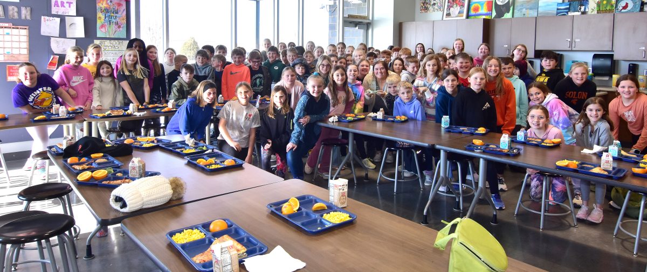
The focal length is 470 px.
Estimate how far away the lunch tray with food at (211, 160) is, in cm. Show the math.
Edges: (186, 157), (244, 163)
Actual span ≈ 37.9 cm
Span in the image = √((244 - 186)² + (163 - 157)²) = 58 px
Depth = focal length × actual span / span in the image = 470 × 37.9 / 58 = 307.1 cm
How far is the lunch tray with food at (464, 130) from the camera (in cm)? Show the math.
Edges: (444, 129), (488, 131)
Actual span ≈ 40.3 cm
Span in the image = √((488 - 444)² + (131 - 129)²) = 44 px
Depth = focal length × actual span / span in the image = 470 × 40.3 / 44 = 430.5 cm
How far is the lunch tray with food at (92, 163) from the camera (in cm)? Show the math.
Edges: (66, 167), (118, 160)
Actual span ≈ 33.4 cm
Span in the image = √((118 - 66)² + (167 - 160)²) = 52 px
Depth = focal length × actual span / span in the image = 470 × 33.4 / 52 = 301.9 cm
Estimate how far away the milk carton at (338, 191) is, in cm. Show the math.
Edges: (339, 178), (339, 207)
Actual span ≈ 14.4 cm
Span in the image = 207 - 178 = 29 px
Depth = focal length × actual span / span in the image = 470 × 14.4 / 29 = 233.4 cm
